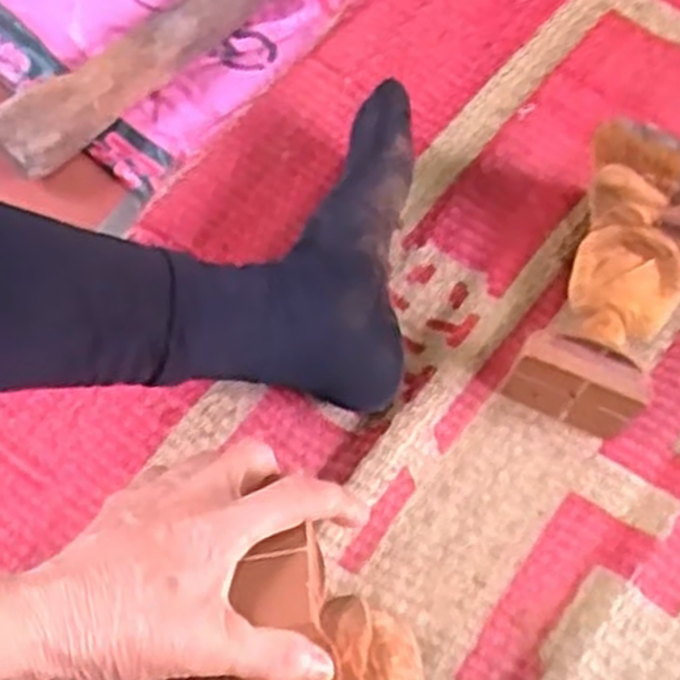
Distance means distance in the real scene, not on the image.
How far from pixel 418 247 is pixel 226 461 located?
0.279 m

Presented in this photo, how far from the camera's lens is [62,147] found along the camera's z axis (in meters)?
0.677

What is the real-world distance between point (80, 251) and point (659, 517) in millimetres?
380

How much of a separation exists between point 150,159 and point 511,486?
34.0 cm

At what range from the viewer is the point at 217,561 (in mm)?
405

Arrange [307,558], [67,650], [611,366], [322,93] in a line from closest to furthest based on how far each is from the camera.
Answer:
[67,650]
[307,558]
[611,366]
[322,93]

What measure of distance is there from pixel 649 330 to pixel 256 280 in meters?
0.249

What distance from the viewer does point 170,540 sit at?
1.322ft

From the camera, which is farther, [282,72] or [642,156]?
[282,72]

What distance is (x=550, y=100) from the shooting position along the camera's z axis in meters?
0.715

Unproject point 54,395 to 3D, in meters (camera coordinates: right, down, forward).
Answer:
(-0.183, 0.036, 0.623)

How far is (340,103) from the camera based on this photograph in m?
0.712

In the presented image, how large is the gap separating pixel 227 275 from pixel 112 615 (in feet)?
0.808

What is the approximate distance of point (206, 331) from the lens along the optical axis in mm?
537

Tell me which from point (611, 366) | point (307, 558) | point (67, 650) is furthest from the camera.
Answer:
point (611, 366)

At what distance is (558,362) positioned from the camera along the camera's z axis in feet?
1.905

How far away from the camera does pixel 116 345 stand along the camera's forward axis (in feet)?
1.747

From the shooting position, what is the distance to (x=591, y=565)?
0.600 meters

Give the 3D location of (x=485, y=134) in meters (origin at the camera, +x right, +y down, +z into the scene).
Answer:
(0.103, -0.146, 0.708)

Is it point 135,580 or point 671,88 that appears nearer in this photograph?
point 135,580

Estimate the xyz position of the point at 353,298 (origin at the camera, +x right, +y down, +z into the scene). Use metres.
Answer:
(0.008, -0.024, 0.587)

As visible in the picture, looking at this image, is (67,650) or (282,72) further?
(282,72)

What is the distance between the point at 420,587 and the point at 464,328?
0.550 feet
